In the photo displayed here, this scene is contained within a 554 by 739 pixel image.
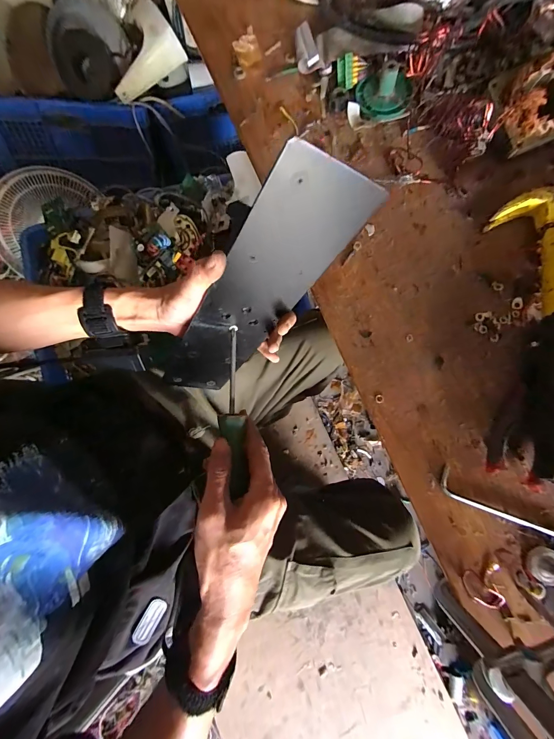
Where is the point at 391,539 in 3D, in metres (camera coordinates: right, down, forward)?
(0.171, 0.253, 0.470)

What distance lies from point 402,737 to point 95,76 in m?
1.930

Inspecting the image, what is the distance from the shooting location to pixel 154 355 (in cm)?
37.0

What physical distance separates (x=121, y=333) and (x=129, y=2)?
3.131ft

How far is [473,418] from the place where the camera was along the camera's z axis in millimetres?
322

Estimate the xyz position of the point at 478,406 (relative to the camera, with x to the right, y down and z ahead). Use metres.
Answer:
(0.205, 0.037, 0.322)

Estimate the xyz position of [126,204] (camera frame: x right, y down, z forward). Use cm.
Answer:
(-35.6, -39.0, 74.7)

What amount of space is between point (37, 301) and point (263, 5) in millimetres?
509

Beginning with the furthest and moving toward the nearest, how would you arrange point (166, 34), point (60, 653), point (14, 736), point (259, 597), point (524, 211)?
point (166, 34), point (259, 597), point (524, 211), point (60, 653), point (14, 736)

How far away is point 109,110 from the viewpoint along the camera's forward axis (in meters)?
0.843

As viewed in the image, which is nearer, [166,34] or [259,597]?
[259,597]

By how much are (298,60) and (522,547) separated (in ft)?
1.969

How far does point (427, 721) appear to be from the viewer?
0.874m

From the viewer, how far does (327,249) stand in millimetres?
248

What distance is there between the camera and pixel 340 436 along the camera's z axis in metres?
1.023

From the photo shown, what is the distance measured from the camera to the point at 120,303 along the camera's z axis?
0.324 metres

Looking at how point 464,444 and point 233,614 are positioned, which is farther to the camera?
point 464,444

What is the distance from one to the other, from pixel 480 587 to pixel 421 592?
2.664 ft

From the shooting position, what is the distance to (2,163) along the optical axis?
1184 mm

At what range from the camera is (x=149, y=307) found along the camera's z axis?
0.320 m

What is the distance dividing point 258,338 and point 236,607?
0.243 m

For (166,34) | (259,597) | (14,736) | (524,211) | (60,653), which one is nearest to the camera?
(14,736)

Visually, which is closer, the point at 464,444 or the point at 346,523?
the point at 464,444
